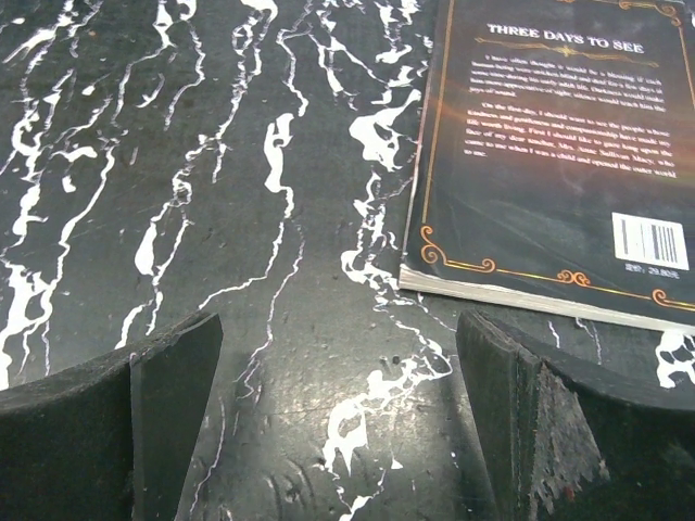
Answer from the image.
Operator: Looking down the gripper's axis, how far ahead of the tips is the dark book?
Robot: 7.0 cm.
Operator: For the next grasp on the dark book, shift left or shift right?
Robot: Hmm, right.
